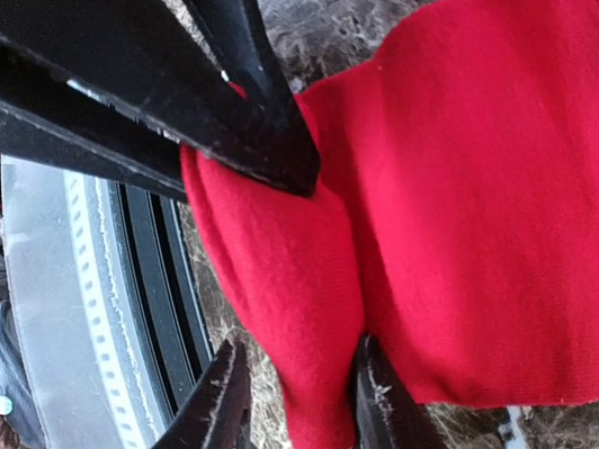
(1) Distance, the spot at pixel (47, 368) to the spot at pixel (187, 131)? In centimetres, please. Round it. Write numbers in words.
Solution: Thirty-nine centimetres
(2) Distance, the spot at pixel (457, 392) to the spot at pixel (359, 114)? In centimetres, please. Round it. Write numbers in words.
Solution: Six centimetres
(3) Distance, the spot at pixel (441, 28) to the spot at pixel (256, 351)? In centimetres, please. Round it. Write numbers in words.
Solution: Ten centimetres
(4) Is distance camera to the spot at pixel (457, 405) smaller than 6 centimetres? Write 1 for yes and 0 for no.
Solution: 0
